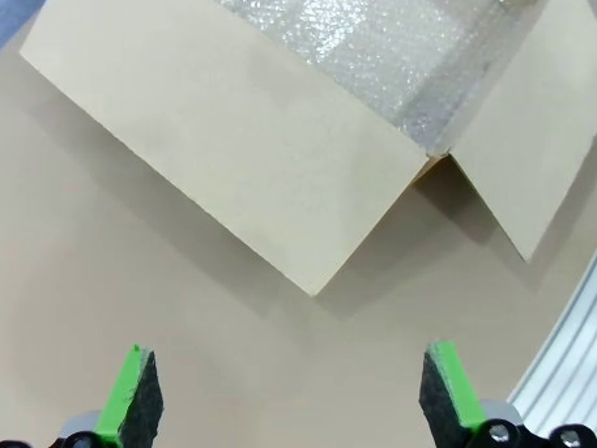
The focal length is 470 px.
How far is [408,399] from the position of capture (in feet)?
1.21

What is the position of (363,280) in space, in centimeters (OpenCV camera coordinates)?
(5.4, 4.6, 38.6)

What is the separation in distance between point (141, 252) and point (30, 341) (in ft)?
0.42

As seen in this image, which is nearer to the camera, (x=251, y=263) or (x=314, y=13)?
(x=251, y=263)

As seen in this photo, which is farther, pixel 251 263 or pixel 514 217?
pixel 251 263

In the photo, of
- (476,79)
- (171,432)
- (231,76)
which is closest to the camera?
(231,76)

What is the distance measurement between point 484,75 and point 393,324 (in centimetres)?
22.9

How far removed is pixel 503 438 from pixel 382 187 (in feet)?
0.77

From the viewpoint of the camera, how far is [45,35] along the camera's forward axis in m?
0.35

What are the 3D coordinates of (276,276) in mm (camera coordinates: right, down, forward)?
(-18, 42, 382)

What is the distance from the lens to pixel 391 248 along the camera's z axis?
0.39m

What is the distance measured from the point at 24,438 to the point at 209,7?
15.33 inches

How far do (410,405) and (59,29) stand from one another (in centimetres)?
43.7

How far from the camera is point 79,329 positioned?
0.36m

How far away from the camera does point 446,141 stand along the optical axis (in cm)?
32.1

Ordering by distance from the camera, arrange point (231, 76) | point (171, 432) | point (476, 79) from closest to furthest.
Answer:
point (231, 76) → point (171, 432) → point (476, 79)

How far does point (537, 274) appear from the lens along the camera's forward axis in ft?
1.30

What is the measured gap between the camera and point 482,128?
0.990ft

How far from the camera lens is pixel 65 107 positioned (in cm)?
39.8

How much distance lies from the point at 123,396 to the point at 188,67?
272 millimetres

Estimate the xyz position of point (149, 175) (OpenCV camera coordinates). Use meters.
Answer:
(-0.127, -0.042, 0.391)

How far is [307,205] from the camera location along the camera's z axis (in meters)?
0.32

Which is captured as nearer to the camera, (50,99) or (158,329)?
(158,329)
